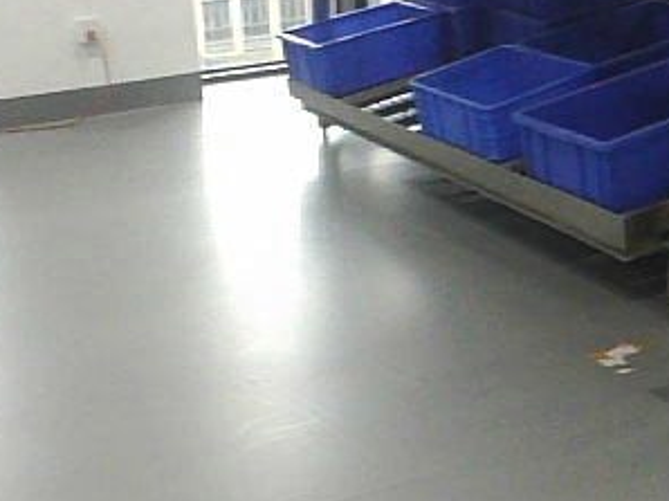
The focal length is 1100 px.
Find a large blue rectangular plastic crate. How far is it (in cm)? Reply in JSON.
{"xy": [385, 43], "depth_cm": 332.2}
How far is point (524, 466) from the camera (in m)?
1.822
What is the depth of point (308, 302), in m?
2.500
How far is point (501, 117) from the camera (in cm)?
253.4
